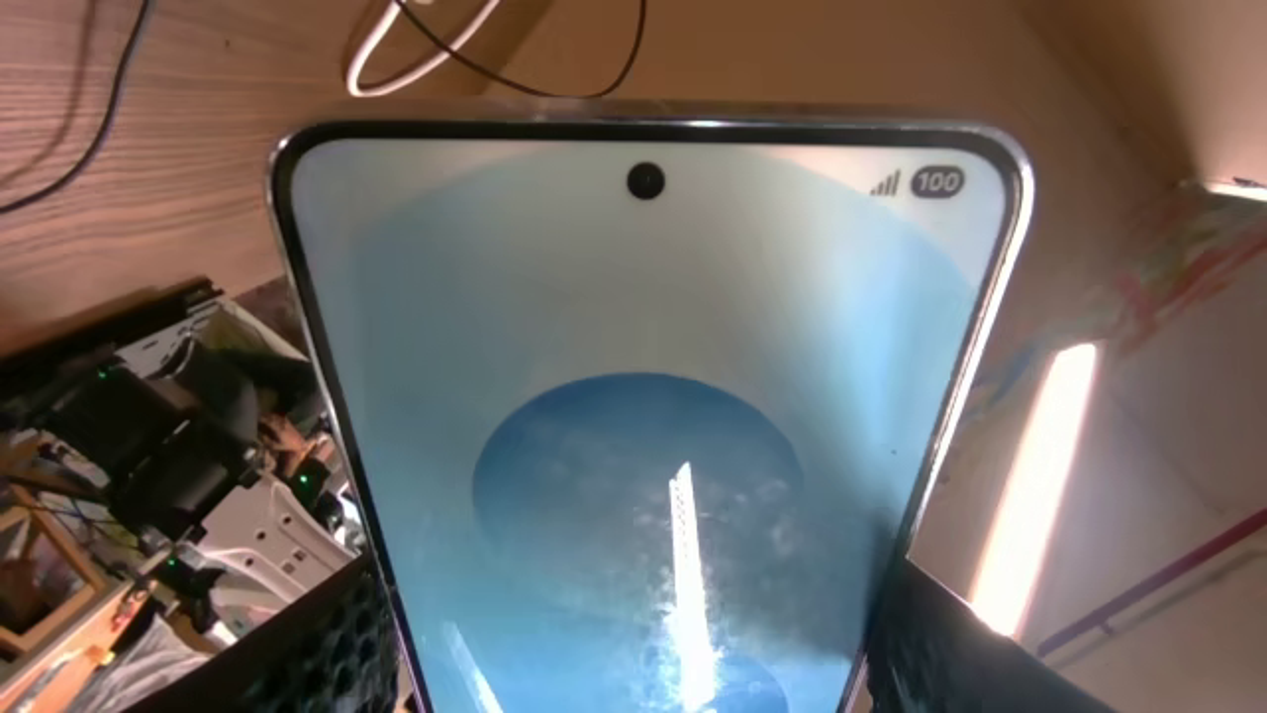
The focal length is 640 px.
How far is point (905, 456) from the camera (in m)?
0.08
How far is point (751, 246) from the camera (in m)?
0.07
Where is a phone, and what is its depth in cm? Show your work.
Pixel: (648, 313)
Edges: (335, 415), (955, 415)
Apparent size = 955 - 335 = 620 px
Real size: about 7.3 cm
Depth = focal length * real size / apparent size = 640 * 7.3 / 620 = 7.5 cm
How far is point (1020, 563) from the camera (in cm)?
202.9
